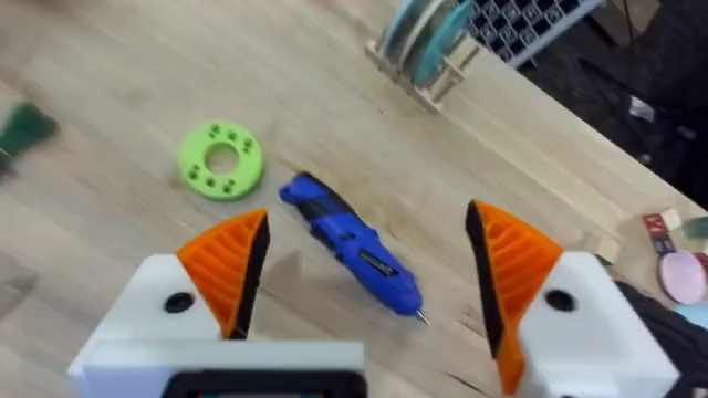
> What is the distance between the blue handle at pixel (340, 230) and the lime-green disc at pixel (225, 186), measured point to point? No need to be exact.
5 inches.
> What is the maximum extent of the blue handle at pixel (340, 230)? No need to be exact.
8 inches.
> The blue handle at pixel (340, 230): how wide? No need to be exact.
2 inches.
